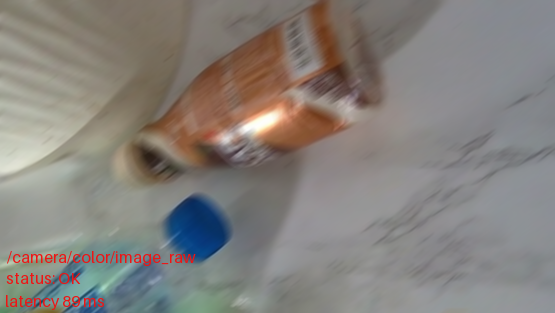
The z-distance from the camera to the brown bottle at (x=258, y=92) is one hundred ninety-one millimetres.
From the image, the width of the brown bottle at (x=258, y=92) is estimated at fifty-four millimetres.
